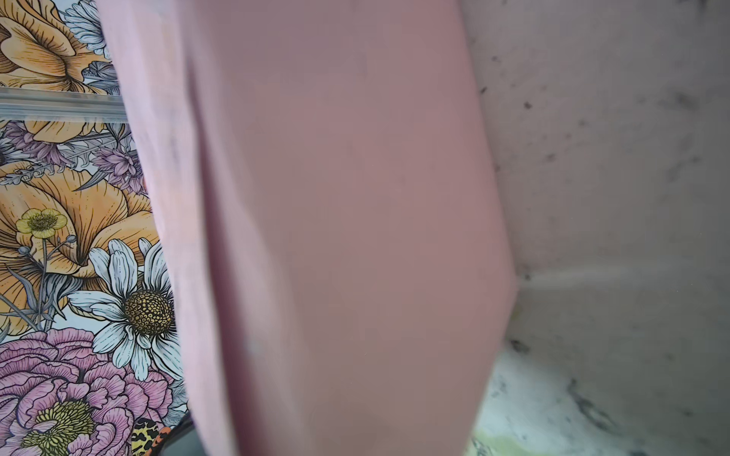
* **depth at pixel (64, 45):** 0.460 m.
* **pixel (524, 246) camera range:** 0.077 m.
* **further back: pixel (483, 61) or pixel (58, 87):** Pixel (58, 87).
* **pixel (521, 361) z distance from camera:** 0.085 m.
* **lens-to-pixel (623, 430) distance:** 0.068 m.
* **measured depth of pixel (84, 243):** 0.548 m.
